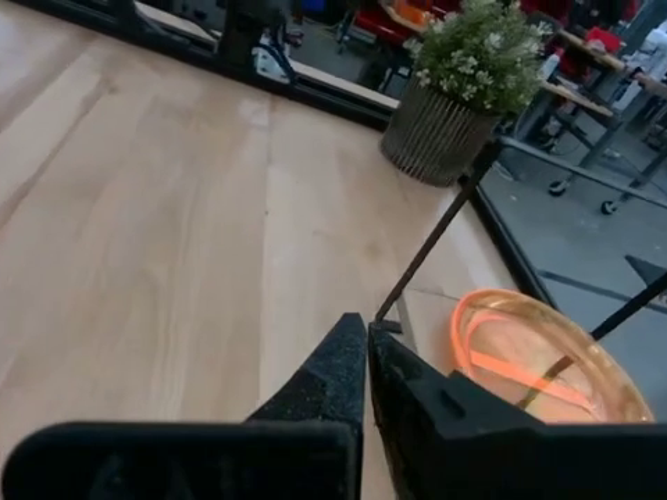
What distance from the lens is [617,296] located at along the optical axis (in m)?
2.723

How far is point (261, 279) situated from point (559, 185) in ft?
12.629

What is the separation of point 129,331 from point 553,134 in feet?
14.700

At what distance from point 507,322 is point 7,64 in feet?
1.778

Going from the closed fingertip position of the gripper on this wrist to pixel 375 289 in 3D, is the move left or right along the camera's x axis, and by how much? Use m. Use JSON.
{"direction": "right", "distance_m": 0.033}

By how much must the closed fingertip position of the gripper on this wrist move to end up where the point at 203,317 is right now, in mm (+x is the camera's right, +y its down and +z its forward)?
(-97, 28, 203)

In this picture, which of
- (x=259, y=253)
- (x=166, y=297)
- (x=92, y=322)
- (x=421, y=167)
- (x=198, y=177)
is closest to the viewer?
(x=92, y=322)

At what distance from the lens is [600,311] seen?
2490 mm

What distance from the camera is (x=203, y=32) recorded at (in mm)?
660

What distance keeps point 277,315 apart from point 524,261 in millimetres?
336

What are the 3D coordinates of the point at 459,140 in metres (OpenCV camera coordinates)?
(0.163, -0.142, 0.594)

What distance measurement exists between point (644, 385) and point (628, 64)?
224.7 cm

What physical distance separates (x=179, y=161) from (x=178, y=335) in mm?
212

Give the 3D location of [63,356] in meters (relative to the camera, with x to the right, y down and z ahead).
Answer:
(-0.156, 0.061, 0.250)

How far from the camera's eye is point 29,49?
487mm

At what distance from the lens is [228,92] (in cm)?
61.1

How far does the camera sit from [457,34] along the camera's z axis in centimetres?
54.4

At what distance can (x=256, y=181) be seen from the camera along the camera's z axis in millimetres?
471

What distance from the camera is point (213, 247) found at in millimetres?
369

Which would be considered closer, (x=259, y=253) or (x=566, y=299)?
(x=259, y=253)

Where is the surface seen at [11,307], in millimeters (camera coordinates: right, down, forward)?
(-193, 35, 259)

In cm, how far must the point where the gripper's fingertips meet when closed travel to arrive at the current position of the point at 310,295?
26.7

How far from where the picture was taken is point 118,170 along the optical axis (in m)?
0.393

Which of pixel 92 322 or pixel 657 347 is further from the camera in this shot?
pixel 657 347

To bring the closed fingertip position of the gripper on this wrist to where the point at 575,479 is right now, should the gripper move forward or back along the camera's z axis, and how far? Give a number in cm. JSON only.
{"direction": "back", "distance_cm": 7.2}

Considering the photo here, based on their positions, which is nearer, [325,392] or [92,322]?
[325,392]

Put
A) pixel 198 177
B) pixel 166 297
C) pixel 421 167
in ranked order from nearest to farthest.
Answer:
pixel 166 297 → pixel 198 177 → pixel 421 167
